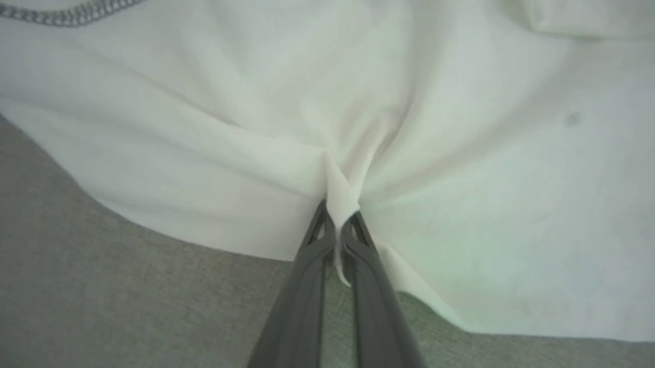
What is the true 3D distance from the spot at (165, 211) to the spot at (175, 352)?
Roughly 0.053m
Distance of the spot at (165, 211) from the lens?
Roughly 0.099m
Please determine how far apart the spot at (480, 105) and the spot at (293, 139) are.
Roughly 0.078m
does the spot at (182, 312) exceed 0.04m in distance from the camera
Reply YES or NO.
YES
